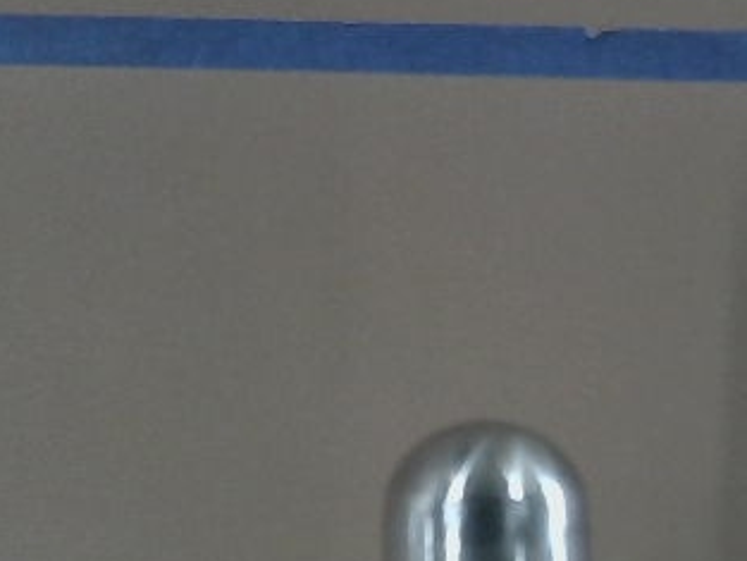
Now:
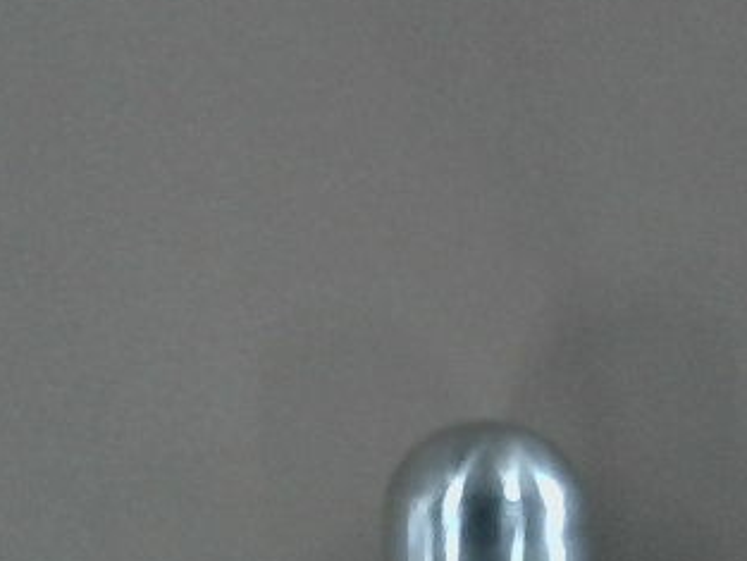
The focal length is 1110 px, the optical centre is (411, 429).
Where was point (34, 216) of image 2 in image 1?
[378, 294]
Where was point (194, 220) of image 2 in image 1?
[497, 305]
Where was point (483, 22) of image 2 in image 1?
[721, 177]
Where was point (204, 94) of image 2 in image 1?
[512, 214]
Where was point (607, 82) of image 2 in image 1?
out of view
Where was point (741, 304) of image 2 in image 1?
out of view
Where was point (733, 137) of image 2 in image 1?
out of view
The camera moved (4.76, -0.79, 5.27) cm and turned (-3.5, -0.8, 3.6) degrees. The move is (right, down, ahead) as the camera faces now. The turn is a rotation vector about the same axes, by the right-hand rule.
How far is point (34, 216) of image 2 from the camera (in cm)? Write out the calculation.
Match in image 1: (378, 294)
Lens distortion: small
Corrected for the turn = (378, 294) rotated by (3.5, 0.8, -3.6) degrees = (383, 227)
Shift in x = 383 − 34 = 349 px
Pixels from centre = 383 − 411 = -28 px
Depth = (focal length × move right − pixels from centre × move ahead) ÷ shift = (1110 × 4.76 − (-28) × 5.27) ÷ 349 = (5283.6 − (-147.56)) ÷ 349 = 5431.16 ÷ 349 = 15.6 cm
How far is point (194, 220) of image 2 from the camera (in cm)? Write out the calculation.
Match in image 1: (497, 305)
Lens distortion: small
Corrected for the turn = (497, 305) rotated by (3.5, 0.8, -3.6) degrees = (503, 230)
Shift in x = 503 − 194 = 309 px
Pixels from centre = 503 − 411 = 92 px
Depth = (focal length × move right − pixels from centre × move ahead) ÷ shift = (1110 × 4.76 − 92 × 5.27) ÷ 309 = (5283.6 − 484.84) ÷ 309 = 4798.76 ÷ 309 = 15.5 cm
